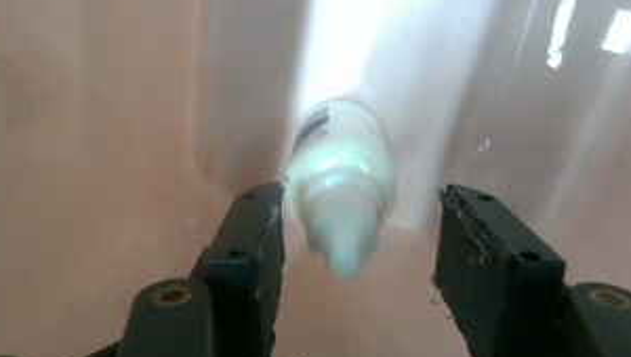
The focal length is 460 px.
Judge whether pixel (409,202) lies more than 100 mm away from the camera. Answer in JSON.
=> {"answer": true}
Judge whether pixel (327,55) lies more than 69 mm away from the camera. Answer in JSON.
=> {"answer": true}
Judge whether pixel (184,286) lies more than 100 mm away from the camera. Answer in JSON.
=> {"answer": false}
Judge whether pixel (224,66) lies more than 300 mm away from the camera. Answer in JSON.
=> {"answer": false}
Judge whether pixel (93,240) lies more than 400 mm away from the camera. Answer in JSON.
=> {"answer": false}
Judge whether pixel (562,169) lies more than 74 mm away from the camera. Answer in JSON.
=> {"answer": true}
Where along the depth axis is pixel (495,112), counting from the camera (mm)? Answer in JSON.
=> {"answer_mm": 163}
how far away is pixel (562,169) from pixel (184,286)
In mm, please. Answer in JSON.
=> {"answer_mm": 151}
